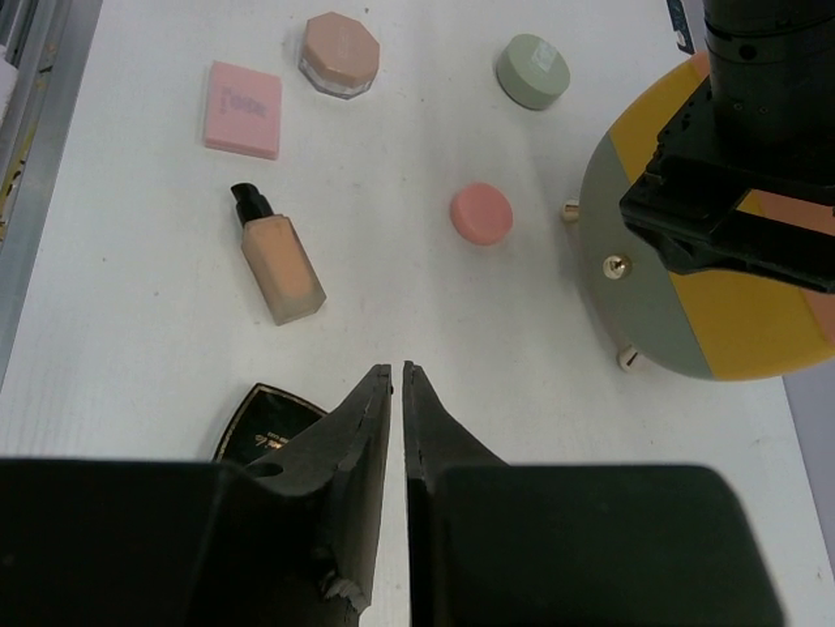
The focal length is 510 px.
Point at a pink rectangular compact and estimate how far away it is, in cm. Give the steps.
Pixel: (242, 124)
Edges: (208, 105), (279, 114)
Span in the image = √((279 - 208)² + (114 - 105)²) = 72 px
Real span ≈ 5.2 cm
Distance from the camera = focal length × real span / span in the image = 510 × 5.2 / 72 = 36.8 cm
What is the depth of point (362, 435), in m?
0.11
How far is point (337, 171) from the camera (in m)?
0.42
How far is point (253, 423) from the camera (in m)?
0.31
